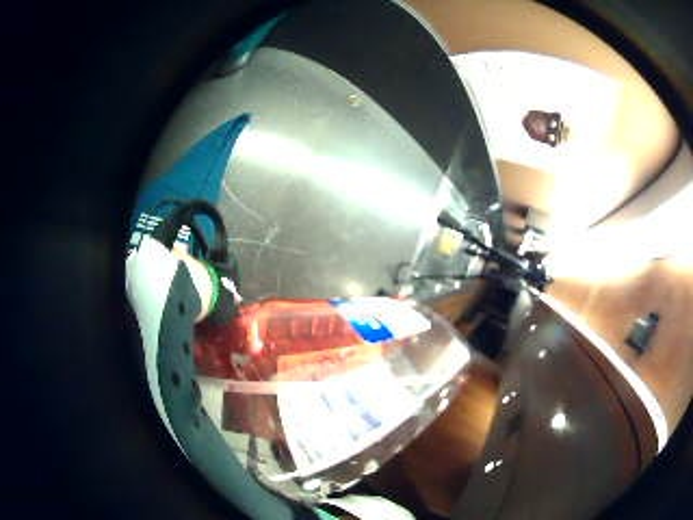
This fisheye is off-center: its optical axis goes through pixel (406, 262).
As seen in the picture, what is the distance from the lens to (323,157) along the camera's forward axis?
243 mm

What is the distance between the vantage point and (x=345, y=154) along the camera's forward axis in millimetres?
258
